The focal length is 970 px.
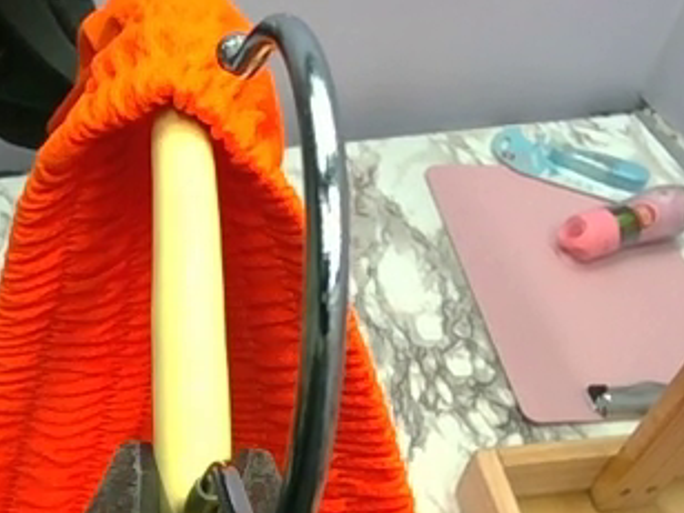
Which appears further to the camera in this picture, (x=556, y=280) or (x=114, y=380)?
(x=556, y=280)

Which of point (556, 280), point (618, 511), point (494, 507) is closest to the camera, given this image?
point (494, 507)

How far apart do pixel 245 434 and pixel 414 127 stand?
2.895ft

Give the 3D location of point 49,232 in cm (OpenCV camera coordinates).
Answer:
(-6.2, -0.5, 20.1)

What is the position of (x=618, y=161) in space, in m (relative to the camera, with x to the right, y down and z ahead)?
(0.273, -0.093, 1.004)

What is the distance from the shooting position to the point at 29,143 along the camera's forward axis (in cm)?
42.2

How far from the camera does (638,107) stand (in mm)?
1135

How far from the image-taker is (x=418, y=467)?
27.50 inches

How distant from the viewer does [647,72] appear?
111.4 cm

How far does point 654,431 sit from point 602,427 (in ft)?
0.409

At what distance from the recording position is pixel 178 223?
0.526 feet

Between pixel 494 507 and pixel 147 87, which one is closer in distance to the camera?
pixel 147 87

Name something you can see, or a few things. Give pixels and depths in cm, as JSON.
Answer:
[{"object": "chrome hook", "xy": [323, 249], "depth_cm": 9.4}]

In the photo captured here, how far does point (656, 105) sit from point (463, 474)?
0.607 m

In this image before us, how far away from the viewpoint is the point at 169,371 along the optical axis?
0.141 metres

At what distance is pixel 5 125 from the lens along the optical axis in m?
0.416

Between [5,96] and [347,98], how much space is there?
61.4 centimetres

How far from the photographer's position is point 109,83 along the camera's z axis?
0.595 ft
